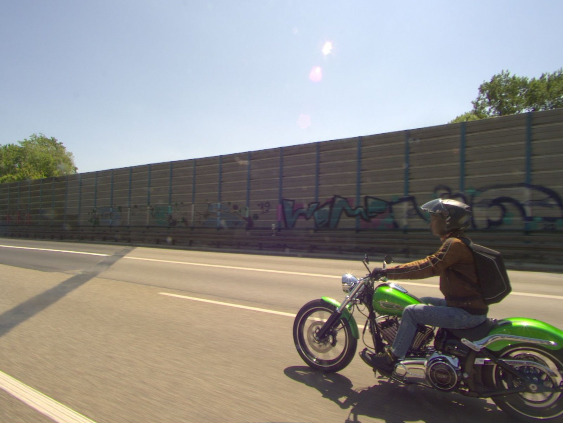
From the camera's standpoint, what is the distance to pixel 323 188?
1609 centimetres

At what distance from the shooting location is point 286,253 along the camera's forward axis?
14.7 m

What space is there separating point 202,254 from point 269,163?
585 centimetres

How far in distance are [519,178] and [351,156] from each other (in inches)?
246

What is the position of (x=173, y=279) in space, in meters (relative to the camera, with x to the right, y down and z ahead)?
(-2.73, 1.64, 8.66)

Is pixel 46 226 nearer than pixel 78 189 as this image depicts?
No

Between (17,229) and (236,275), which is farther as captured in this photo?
(17,229)

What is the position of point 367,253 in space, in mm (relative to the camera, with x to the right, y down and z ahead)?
(3542, 1654, 14266)

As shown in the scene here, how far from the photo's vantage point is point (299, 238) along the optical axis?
14.9 m

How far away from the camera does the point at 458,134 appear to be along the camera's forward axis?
1326cm

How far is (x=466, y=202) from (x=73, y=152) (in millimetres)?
53678

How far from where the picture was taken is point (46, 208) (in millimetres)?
29130

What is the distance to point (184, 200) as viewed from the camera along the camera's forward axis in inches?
820

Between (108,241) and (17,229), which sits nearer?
(108,241)

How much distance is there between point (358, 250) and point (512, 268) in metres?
12.3

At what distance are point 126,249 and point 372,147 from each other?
1234 cm

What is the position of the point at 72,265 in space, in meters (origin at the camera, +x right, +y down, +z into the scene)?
(-6.66, 1.64, 10.87)

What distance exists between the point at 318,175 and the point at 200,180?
765 centimetres

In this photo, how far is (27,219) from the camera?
101 ft

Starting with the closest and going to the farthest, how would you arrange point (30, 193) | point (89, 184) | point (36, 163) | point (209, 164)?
point (209, 164) → point (89, 184) → point (30, 193) → point (36, 163)

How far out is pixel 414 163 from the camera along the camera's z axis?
46.0 ft

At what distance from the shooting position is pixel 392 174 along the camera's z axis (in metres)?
14.4

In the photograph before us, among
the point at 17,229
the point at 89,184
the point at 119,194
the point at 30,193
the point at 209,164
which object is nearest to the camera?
the point at 209,164
